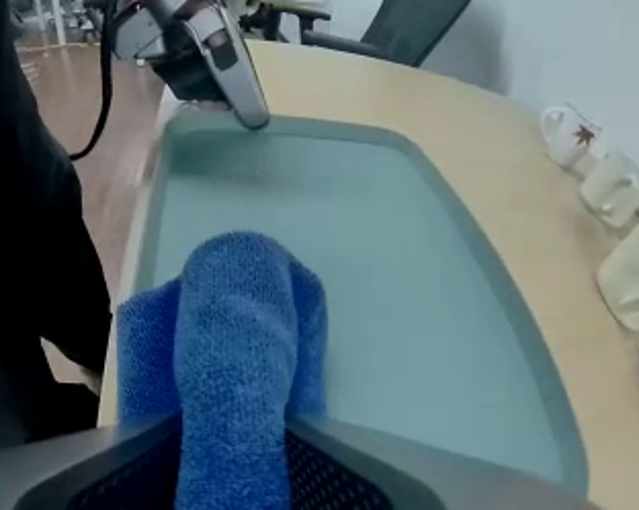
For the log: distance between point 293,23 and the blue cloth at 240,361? Around 104.2 inches
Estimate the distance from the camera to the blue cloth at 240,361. Around 3.7 inches
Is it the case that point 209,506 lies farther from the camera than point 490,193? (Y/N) N
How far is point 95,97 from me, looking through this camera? Around 67.5 inches
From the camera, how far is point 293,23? Around 80.4 inches
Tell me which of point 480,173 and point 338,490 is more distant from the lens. Point 480,173
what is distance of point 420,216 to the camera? Around 10.2 inches
